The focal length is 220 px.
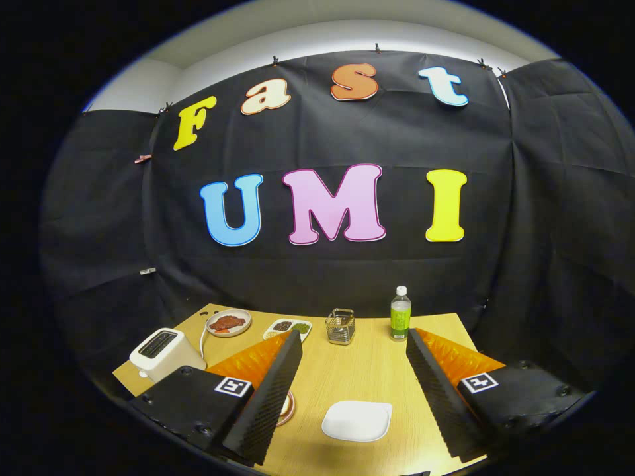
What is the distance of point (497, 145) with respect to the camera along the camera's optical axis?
597mm

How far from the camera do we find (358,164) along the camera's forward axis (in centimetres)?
73.2

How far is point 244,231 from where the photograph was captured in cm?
88.3

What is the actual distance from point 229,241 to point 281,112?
26.25 inches

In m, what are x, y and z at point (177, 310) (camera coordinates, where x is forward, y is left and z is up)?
(1.051, 0.881, -0.476)

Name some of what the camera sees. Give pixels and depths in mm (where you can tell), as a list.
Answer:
- white toaster [161, 350]
- green-labelled bottle [399, 314]: 543 mm
- wooden table [356, 377]: 442 mm
- small white two-part tray [287, 327]
- empty white square plate [358, 420]
- wire basket [340, 327]

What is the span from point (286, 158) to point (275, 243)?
382 millimetres

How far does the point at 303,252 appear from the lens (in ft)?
2.756

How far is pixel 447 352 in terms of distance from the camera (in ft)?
0.287

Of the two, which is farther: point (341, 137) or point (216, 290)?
point (216, 290)

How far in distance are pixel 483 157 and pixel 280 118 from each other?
845 millimetres

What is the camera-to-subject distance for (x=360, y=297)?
82.5 centimetres

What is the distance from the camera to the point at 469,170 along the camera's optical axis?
0.655 meters

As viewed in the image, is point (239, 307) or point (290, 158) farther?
point (239, 307)

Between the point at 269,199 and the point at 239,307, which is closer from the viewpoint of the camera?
the point at 269,199

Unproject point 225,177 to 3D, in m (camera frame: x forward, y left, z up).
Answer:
(0.860, 0.410, 0.300)

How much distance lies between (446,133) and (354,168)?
41.4cm

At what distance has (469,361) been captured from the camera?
0.073m
